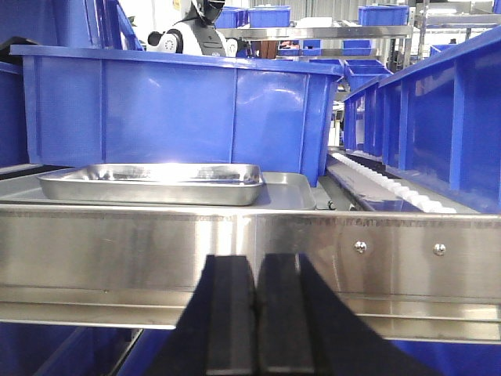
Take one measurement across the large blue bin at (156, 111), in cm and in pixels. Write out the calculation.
True size: about 44.0 cm
Endpoints: (25, 101), (328, 124)
Size in pixels = sqrt((328 - 25)^2 + (124 - 101)^2) = 304 px
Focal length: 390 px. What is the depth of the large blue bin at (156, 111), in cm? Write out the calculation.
Depth = focal length * true size / size in pixels = 390 * 44.0 / 304 = 56.4 cm
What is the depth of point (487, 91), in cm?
37.5
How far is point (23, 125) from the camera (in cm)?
59.0
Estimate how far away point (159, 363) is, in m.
0.072
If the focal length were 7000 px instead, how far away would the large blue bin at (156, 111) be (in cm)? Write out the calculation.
Depth = focal length * true size / size in pixels = 7000 * 44.0 / 304 = 1013.2 cm
